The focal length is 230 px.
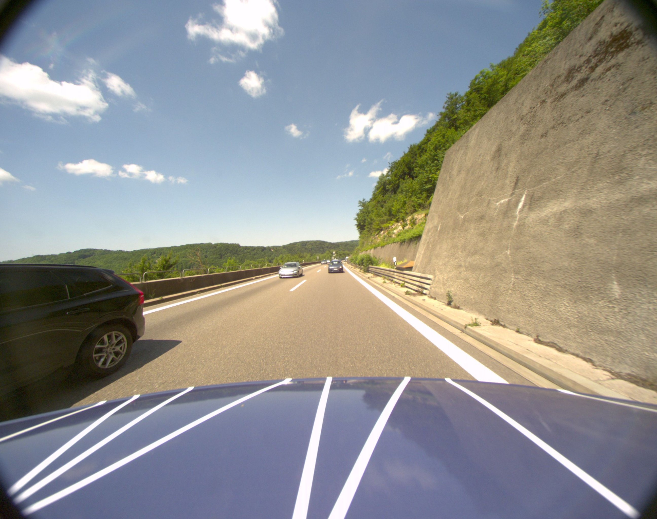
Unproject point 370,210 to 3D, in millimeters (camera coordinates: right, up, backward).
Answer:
(13385, 16709, -75123)

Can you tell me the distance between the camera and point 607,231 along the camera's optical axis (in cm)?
306

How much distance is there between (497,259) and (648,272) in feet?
7.99

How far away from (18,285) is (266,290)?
11.1 meters

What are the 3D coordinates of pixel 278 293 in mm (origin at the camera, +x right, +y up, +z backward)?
(-2604, -1625, -11786)

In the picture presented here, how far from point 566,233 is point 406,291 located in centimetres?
670

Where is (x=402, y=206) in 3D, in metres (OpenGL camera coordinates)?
(15.94, 12.25, -50.50)

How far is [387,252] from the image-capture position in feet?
74.0

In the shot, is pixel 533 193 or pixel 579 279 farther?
pixel 533 193

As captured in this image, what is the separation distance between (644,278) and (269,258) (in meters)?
57.1

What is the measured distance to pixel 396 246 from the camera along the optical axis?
66.1 feet

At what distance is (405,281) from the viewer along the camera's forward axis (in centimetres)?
1035

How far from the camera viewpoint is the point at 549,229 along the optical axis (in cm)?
388

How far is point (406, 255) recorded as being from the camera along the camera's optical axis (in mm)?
16456

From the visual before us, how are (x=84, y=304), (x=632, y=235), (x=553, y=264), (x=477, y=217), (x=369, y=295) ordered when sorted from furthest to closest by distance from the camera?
(x=369, y=295), (x=477, y=217), (x=553, y=264), (x=84, y=304), (x=632, y=235)

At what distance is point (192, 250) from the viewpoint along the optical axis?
21024 mm

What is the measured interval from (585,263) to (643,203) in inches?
34.6

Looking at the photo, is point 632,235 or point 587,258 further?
point 587,258

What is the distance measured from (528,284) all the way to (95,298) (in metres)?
7.21

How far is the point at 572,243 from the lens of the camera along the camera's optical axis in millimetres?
3449

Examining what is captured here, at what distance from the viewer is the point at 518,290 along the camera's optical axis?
4.23 meters

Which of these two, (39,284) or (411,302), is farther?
(411,302)

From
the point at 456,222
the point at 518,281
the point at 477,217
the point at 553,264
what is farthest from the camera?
the point at 456,222
